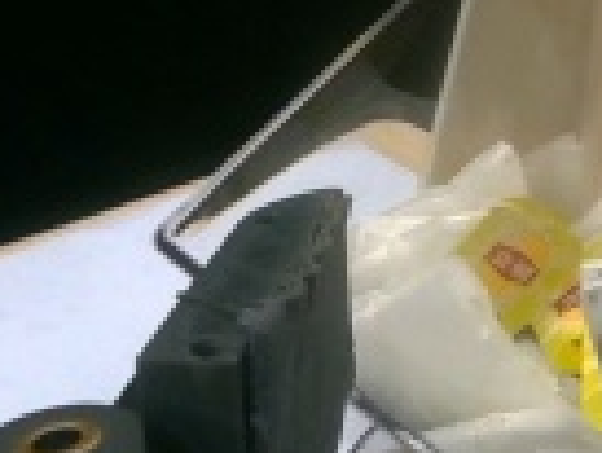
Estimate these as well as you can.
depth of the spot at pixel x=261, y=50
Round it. Looks like 1.60 m.
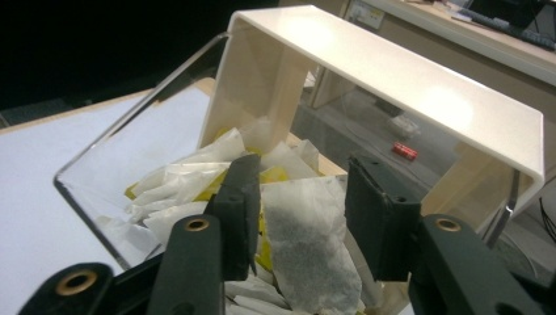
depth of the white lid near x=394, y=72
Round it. Looks like 0.12 m.
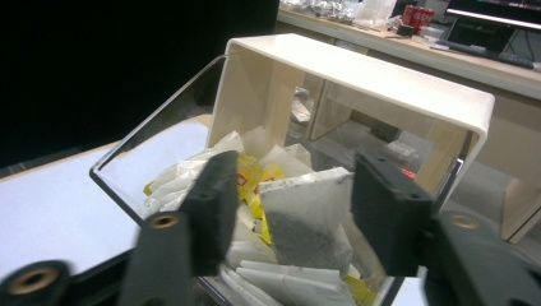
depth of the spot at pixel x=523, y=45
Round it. Looks like 1.36 m.
